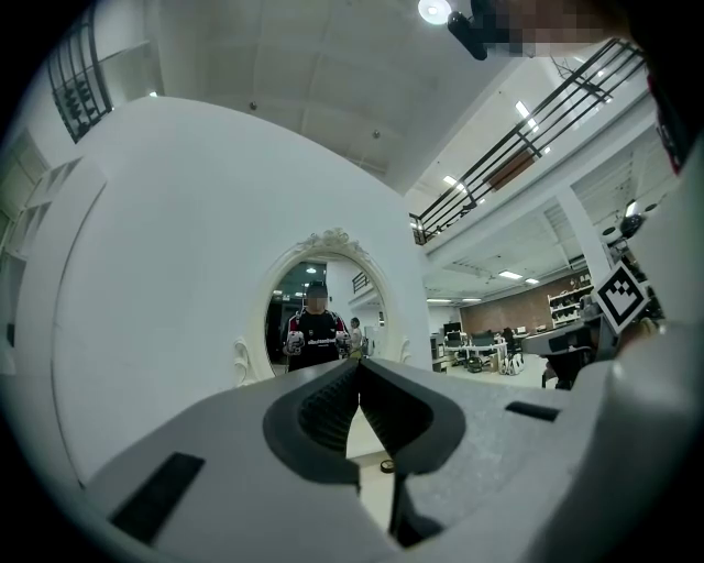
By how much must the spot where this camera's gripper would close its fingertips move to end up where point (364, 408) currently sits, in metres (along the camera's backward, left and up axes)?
(0.012, 0.001, -0.036)

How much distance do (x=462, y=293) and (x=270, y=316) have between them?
240.82 inches

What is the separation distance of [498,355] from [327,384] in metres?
6.723

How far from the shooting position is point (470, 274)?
384.0cm

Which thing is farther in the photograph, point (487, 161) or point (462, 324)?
point (462, 324)

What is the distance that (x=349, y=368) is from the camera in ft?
0.317

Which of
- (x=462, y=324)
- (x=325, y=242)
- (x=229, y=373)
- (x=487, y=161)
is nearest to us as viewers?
(x=229, y=373)

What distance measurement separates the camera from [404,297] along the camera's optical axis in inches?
28.25

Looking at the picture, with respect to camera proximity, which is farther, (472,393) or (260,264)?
(260,264)

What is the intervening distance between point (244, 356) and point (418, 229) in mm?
3665

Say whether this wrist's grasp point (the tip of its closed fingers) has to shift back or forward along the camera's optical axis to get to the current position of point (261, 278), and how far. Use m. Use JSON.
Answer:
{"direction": "forward", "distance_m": 0.399}

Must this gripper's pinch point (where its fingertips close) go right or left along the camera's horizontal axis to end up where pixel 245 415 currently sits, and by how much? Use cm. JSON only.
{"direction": "left", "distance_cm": 5.0}

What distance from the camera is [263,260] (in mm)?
530

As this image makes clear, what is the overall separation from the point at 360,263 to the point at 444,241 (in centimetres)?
270.9

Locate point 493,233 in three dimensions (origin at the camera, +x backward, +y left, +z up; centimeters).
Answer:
(-200.5, -207.6, 69.1)

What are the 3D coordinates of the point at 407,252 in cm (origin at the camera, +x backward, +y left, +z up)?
(-83.3, -27.7, 14.3)

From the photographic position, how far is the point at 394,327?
0.638 metres

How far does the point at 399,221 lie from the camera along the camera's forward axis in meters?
0.892

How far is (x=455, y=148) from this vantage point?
10.229ft

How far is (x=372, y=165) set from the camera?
3.981 meters

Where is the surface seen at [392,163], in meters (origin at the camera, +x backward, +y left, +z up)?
(-3.927, -1.034, 3.187)

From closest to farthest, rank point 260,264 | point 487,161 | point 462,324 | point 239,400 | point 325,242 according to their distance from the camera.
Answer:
point 239,400
point 260,264
point 325,242
point 487,161
point 462,324

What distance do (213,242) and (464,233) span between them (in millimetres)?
3108

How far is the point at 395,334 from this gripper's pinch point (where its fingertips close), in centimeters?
56.3

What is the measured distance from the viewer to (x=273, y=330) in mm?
505

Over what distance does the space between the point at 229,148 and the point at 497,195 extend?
115.35 inches

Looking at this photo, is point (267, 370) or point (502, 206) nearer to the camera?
point (267, 370)
